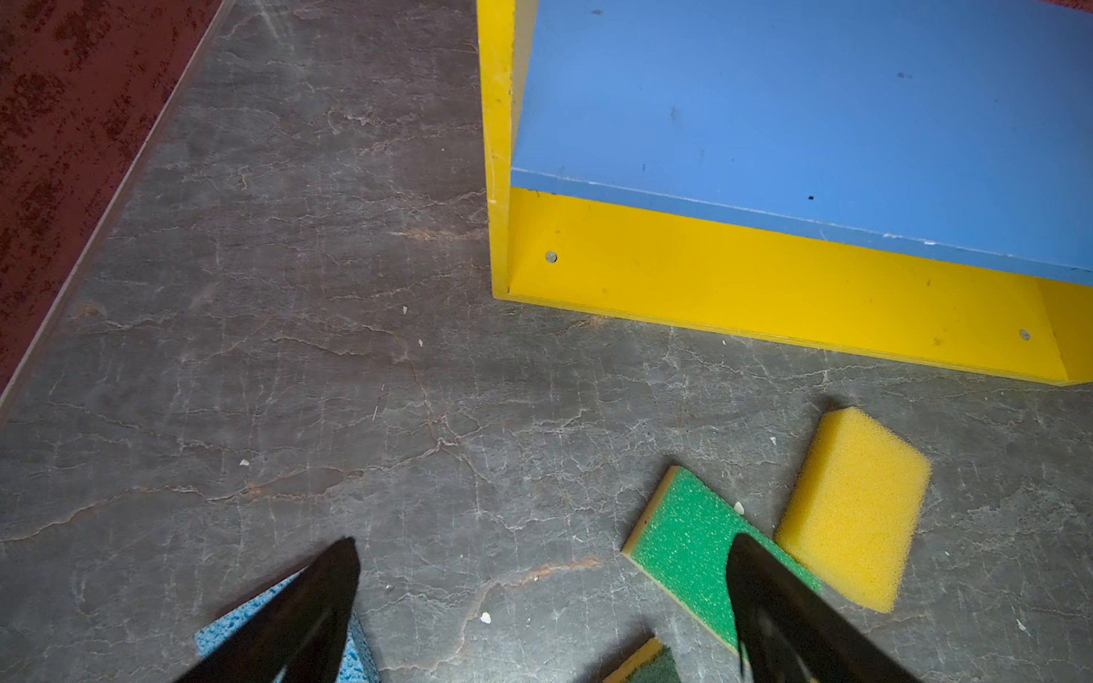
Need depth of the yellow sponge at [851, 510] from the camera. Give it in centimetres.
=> 26.5 centimetres
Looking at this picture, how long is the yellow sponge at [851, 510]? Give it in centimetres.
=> 11.4 centimetres
